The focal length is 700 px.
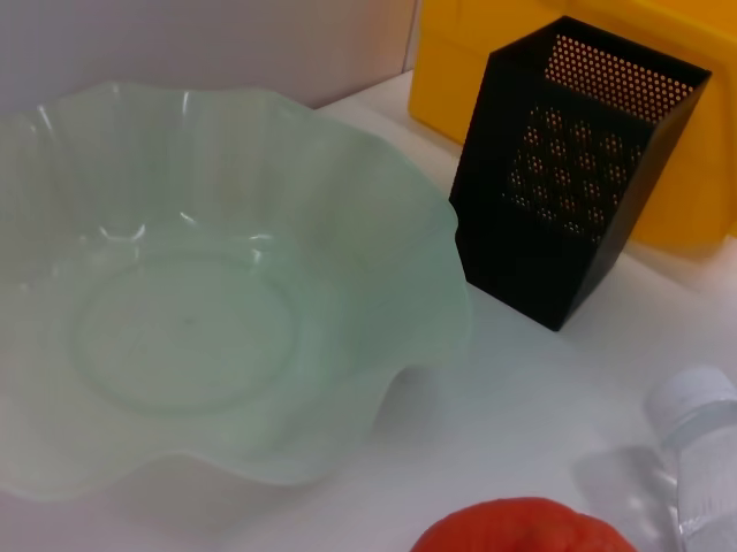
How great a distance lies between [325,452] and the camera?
8.82 inches

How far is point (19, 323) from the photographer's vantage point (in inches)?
11.18

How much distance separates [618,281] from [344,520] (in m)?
0.199

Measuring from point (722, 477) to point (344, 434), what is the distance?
0.126m

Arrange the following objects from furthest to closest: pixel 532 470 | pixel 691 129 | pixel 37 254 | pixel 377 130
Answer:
pixel 377 130 > pixel 691 129 > pixel 37 254 > pixel 532 470

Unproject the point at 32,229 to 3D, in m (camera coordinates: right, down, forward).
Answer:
(-0.138, -0.021, 0.298)

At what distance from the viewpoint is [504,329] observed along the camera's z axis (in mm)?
326

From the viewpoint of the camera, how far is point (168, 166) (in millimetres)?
330

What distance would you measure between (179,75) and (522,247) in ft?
0.627

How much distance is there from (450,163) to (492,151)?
0.123 metres

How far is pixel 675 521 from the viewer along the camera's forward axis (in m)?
0.261

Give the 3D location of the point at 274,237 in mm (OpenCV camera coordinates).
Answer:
(-42, -21, 342)

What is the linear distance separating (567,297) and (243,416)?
5.96 inches

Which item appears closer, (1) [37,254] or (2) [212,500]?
(2) [212,500]

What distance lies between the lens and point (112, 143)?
0.315m

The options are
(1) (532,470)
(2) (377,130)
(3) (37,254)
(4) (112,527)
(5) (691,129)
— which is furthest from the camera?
(2) (377,130)

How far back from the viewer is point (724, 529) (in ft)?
0.720

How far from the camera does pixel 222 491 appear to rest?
0.813ft

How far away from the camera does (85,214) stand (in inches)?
12.41

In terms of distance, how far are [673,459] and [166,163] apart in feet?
0.811

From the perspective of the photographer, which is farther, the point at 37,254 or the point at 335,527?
the point at 37,254

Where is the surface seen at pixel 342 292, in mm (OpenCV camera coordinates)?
(-8, 6, 318)
